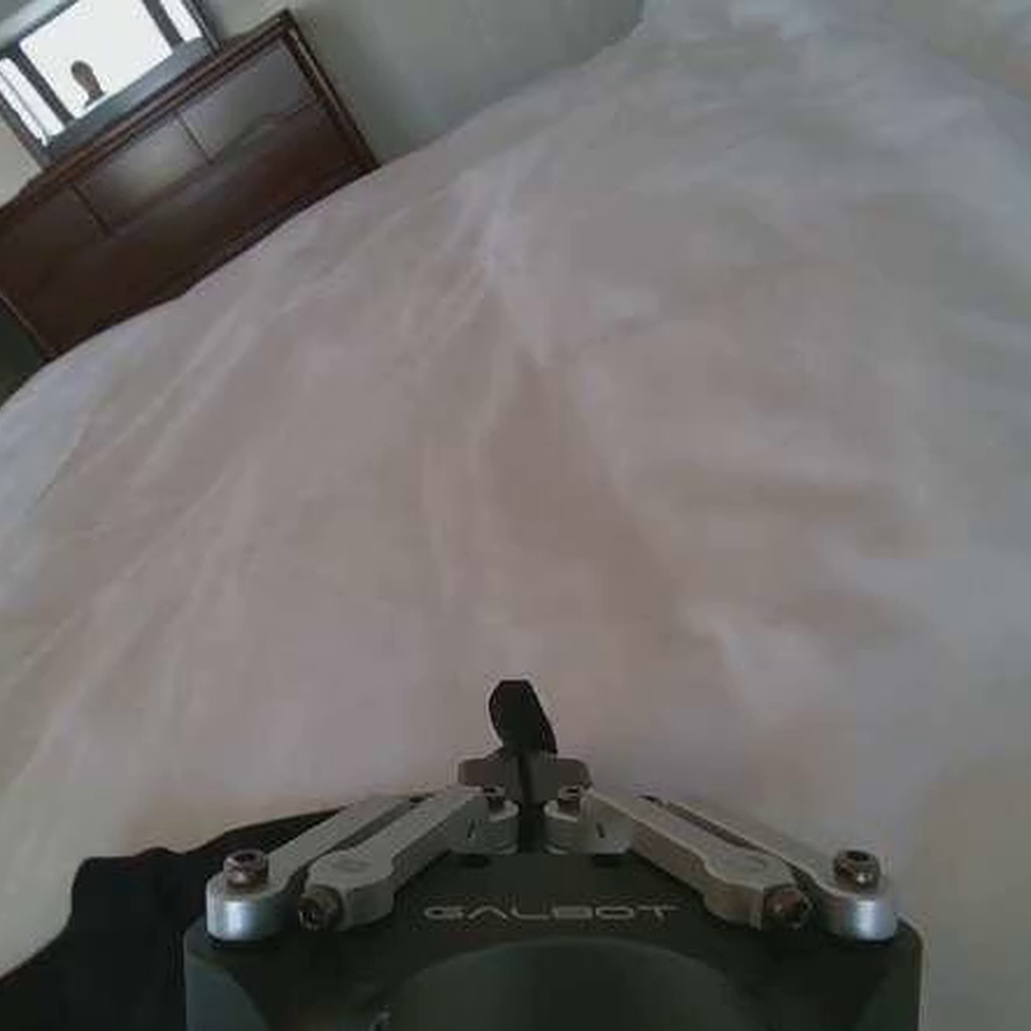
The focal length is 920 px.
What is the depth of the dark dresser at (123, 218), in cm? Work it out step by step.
Actual span ≈ 112.2 cm
Edges: (1, 297), (330, 86)
Span in the image = √((330 − 1)² + (297 − 86)²) = 391 px
Depth = focal length × actual span / span in the image = 920 × 112.2 / 391 = 264.0 cm
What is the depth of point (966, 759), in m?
0.195
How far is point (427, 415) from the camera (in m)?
0.457
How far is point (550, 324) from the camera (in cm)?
45.5
